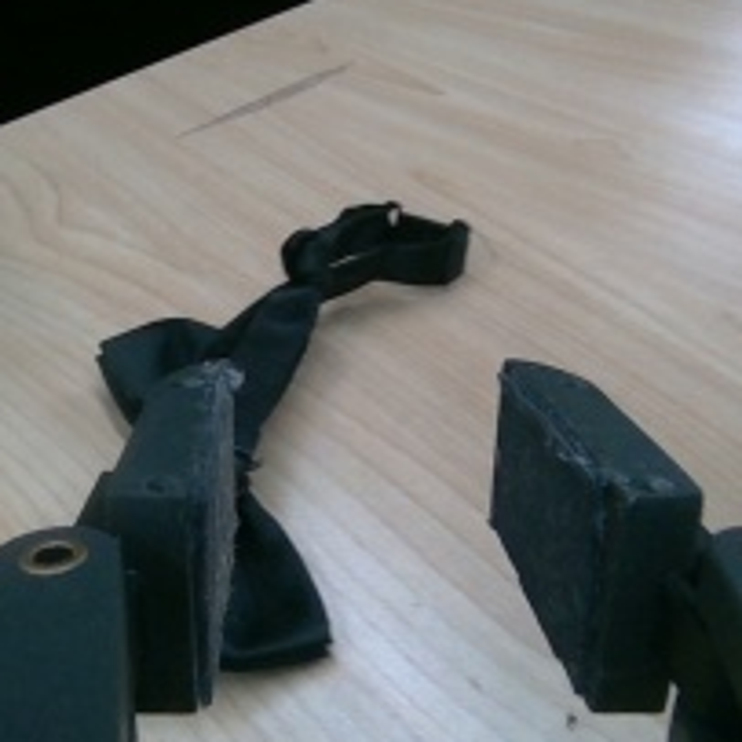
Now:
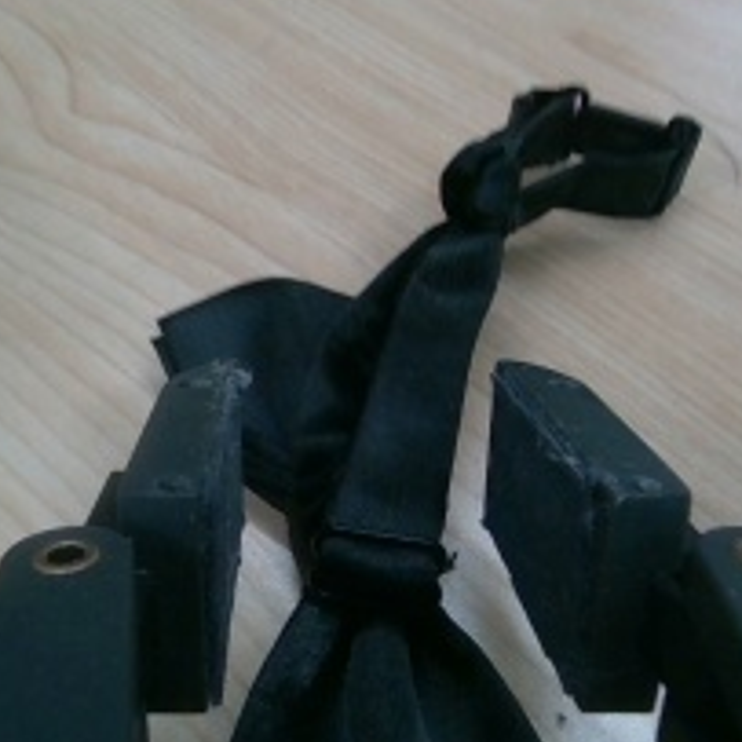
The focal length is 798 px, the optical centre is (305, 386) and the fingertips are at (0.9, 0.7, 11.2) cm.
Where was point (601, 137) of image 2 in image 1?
[409, 234]
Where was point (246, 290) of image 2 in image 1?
[155, 326]
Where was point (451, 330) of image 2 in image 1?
[281, 347]
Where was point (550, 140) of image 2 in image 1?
[370, 235]
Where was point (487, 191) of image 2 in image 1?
[308, 259]
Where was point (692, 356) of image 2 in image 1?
[455, 370]
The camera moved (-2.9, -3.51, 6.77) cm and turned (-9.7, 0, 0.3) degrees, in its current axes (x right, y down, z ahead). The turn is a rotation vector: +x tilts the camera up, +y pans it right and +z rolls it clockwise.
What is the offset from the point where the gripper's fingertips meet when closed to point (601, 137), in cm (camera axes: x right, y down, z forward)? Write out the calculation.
Match in image 1: (409, 234)
Lens distortion: small
Corrected for the turn = (409, 234) rotated by (9.7, 0, -0.3) degrees = (413, 87)
Disparity in x = 413 − 601 = -188 px
Pixels from centre = 413 − 305 = 108 px
Depth = (focal length × move right − pixels from centre × move ahead) ÷ disparity = (798 × (-2.9) − 108 × 6.77) ÷ (-188) = (-2314.2 − 731.16) ÷ (-188) = -3045.36 ÷ (-188) = 16.2 cm
Right of the camera = (x − centre x) × depth ÷ focal length = (601 − 305) × 16.2 ÷ 798 = 6.0 cm
Down from the camera = (y − centre y) × depth ÷ focal length = (137 − 386) × 16.2 ÷ 798 = -5.1 cm
From the fingertips = (right, down, depth) − fingertips = (6.0, -5.1, 16.2) − (0.9, 0.7, 11.2) = (5.1, -5.8, 5.0) cm
Is that point where the fingertips would close? no
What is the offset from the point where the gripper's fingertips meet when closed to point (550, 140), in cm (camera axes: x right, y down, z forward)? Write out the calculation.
Match in image 1: (370, 235)
Lens distortion: small
Corrected for the turn = (370, 235) rotated by (9.7, 0, -0.3) degrees = (372, 89)
Disparity in x = 372 − 550 = -178 px
Pixels from centre = 372 − 305 = 67 px
Depth = (focal length × move right − pixels from centre × move ahead) ÷ disparity = (798 × (-2.9) − 67 × 6.77) ÷ (-178) = (-2314.2 − 453.59) ÷ (-178) = -2767.79 ÷ (-178) = 15.5 cm
Right of the camera = (x − centre x) × depth ÷ focal length = (550 − 305) × 15.5 ÷ 798 = 4.8 cm
Down from the camera = (y − centre y) × depth ÷ focal length = (140 − 386) × 15.5 ÷ 798 = -4.8 cm
From the fingertips = (right, down, depth) − fingertips = (4.8, -4.8, 15.5) − (0.9, 0.7, 11.2) = (3.9, -5.5, 4.3) cm
Is that point where the fingertips would close? no
